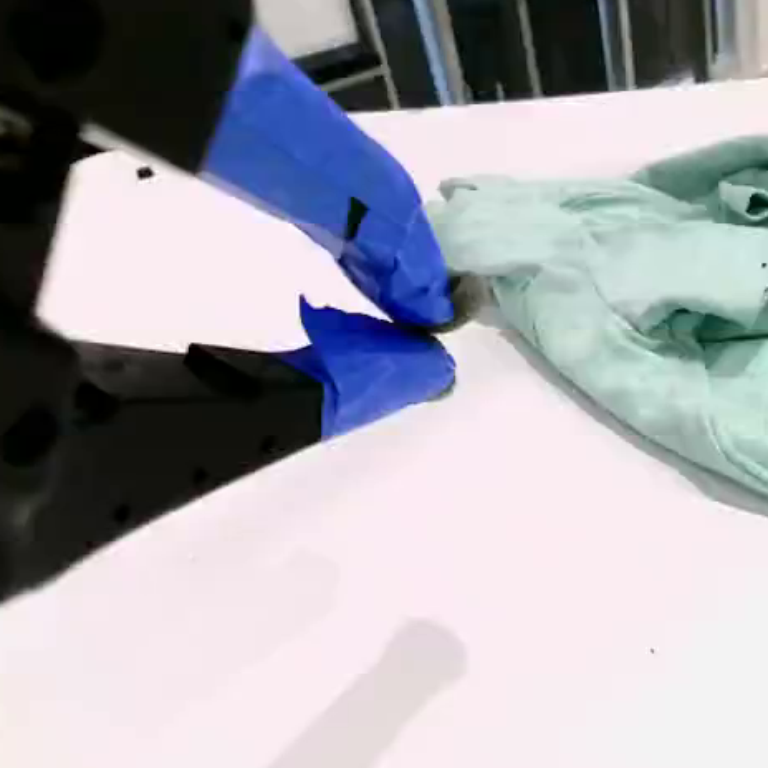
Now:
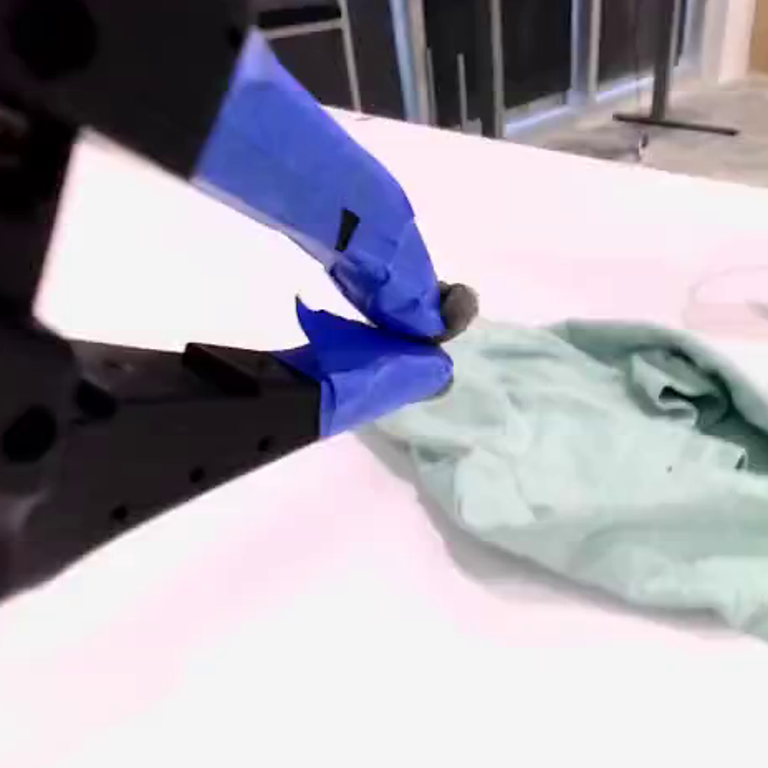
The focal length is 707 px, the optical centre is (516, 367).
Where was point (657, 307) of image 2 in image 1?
hidden
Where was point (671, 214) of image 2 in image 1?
[739, 116]
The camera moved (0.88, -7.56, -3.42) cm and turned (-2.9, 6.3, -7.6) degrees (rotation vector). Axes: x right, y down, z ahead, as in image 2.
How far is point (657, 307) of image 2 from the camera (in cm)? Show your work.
Match in image 1: hidden, so can't triangulate
Estimated depth ≈ 41.0 cm
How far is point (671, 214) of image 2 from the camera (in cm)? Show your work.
Match in image 1: (739, 116)
Lens distortion: too large to triangulate
Estimated depth ≈ 57.0 cm
